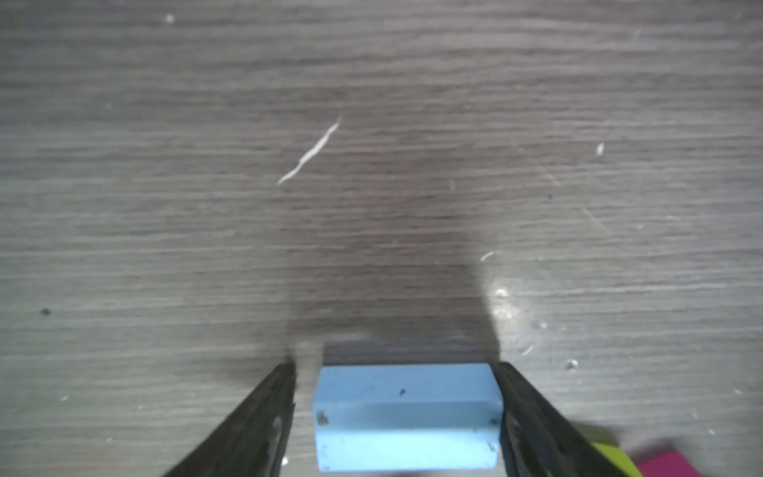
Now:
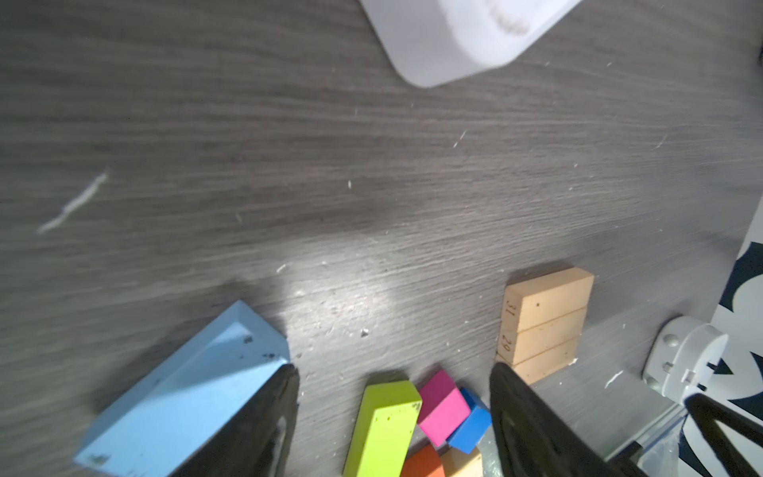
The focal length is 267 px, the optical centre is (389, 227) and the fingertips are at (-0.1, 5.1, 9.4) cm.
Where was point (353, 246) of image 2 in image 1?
[584, 241]
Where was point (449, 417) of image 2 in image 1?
out of view
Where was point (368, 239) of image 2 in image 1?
[608, 234]
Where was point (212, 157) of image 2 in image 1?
[439, 105]
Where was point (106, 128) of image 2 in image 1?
[344, 70]
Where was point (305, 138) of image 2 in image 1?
[553, 78]
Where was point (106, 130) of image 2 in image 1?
[344, 72]
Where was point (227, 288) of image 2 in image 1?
[424, 270]
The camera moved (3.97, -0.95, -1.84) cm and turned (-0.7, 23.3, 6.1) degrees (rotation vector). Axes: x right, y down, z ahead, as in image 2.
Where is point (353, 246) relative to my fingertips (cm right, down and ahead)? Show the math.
Same point in image 1: (584, 241)
Lens distortion: small
With the camera's turn undone = (584, 241) rotated by (0.7, -23.3, -6.1) degrees = (450, 224)
Shift in x = 450 - 353 = 97 px
Pixels from centre = 450 - 389 = 61 px
Depth = (focal length × move right - pixels from centre × move ahead) / shift = (267 × 3.97 - 61 × (-1.84)) / 97 = (1059.99 - (-112.24)) / 97 = 1172.23 / 97 = 12.1 cm
Right of the camera = (x - centre x) × depth / focal length = (353 - 389) × 12.1 / 267 = -1.6 cm
Down from the camera = (y - centre y) × depth / focal length = (246 - 227) × 12.1 / 267 = 0.9 cm
Offset = (right, down, depth) - fingertips = (-1.6, 0.9, 12.1) - (-0.1, 5.1, 9.4) = (-1.5, -4.2, 2.7) cm
Between the fingers? no
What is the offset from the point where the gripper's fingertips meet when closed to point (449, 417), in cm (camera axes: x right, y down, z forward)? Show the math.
Same point in image 1: out of view, so can't triangulate
Depth by eye ≈ 16.0 cm
Right of the camera ≈ 3.6 cm
Down from the camera ≈ 10.7 cm
Offset = (right, down, depth) - fingertips = (3.6, 10.7, 16.0) - (-0.1, 5.1, 9.4) = (3.7, 5.6, 6.6) cm
Between the fingers? no
